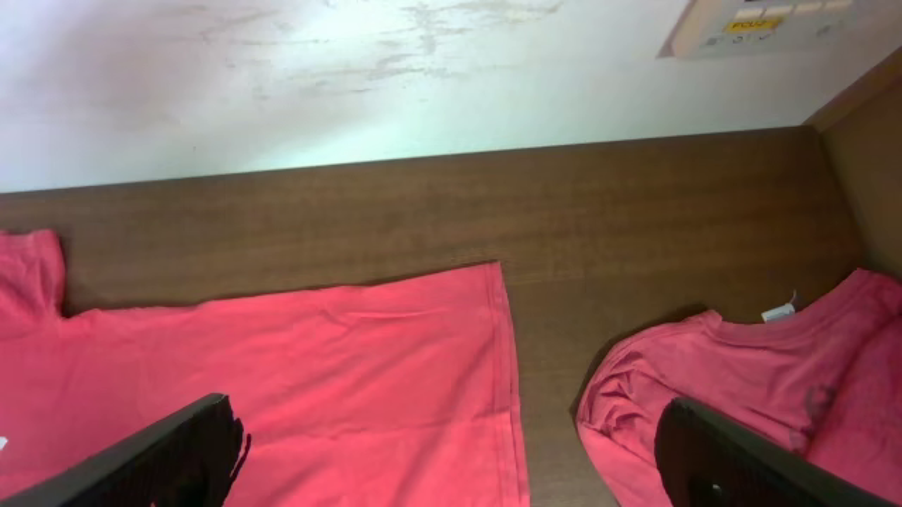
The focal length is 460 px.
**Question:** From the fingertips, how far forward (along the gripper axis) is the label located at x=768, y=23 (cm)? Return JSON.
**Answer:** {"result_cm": 29.6}

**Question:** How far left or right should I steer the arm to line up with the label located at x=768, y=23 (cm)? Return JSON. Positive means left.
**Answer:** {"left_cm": -23.1}

